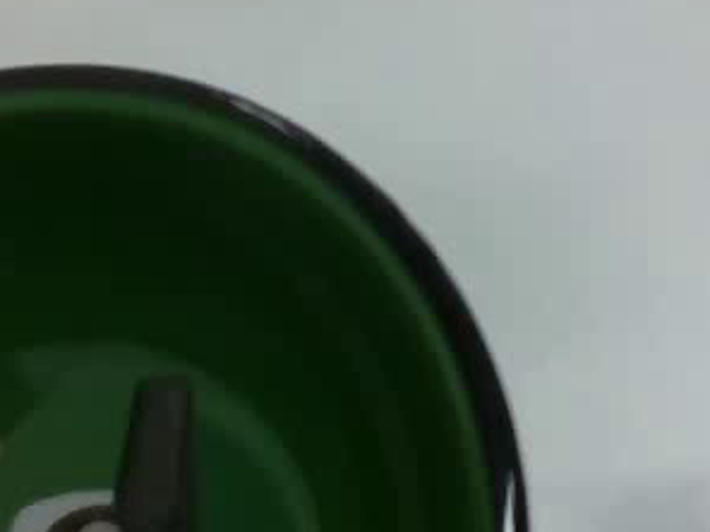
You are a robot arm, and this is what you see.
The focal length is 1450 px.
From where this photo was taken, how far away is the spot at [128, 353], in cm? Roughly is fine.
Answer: I'd estimate 28 cm.
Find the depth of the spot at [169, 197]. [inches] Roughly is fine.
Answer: I'd estimate 10 in.
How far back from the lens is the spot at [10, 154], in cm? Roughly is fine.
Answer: It's about 25 cm away.
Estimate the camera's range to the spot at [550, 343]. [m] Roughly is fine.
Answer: Around 0.27 m.
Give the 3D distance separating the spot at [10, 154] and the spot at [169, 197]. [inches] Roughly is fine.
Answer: Approximately 1 in.
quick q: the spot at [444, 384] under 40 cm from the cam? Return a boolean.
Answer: true
